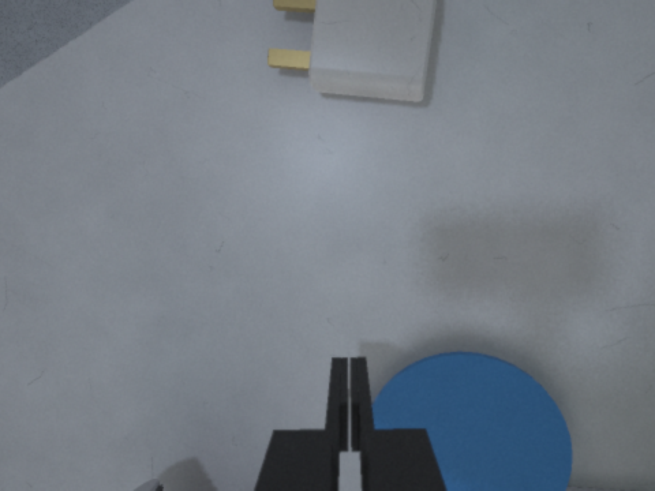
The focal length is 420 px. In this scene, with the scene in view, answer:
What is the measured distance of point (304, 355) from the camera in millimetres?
191

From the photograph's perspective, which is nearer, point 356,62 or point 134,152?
point 356,62

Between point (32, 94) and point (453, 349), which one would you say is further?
point (32, 94)

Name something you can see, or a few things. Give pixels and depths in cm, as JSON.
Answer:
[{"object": "plug", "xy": [363, 47], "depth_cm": 15.4}, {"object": "coaster", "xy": [481, 422], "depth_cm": 17.6}]

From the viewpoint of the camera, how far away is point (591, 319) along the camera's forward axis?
16.7cm

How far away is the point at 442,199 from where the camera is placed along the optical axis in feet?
0.568

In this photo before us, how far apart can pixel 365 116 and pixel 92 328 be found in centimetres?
16.2

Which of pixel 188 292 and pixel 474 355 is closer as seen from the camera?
pixel 474 355

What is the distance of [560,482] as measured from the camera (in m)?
0.172

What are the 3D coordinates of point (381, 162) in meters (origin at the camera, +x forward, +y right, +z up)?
(0.176, 0.023, 0.034)

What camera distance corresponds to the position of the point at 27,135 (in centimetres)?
20.5

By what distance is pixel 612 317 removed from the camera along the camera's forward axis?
0.544ft

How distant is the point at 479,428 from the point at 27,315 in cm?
21.9

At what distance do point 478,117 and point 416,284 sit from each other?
0.072 metres

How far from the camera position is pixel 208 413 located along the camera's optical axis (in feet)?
0.667

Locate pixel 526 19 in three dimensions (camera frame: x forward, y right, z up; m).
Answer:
(0.160, 0.077, 0.087)

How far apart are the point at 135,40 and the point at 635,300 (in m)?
0.236

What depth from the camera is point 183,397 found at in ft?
0.671
